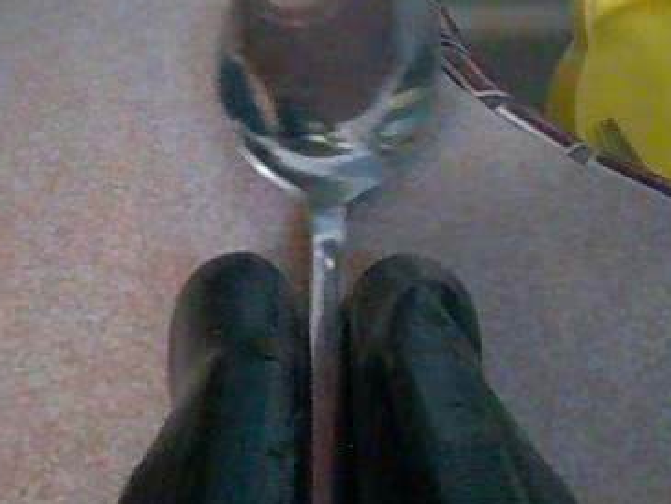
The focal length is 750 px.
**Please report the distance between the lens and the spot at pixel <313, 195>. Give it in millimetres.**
138

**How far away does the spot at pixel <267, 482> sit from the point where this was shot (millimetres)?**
61

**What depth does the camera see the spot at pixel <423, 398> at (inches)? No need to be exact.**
3

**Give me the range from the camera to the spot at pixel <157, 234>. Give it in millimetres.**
122

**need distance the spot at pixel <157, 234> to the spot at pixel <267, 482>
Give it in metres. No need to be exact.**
0.07

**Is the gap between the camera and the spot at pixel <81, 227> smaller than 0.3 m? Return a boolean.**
True

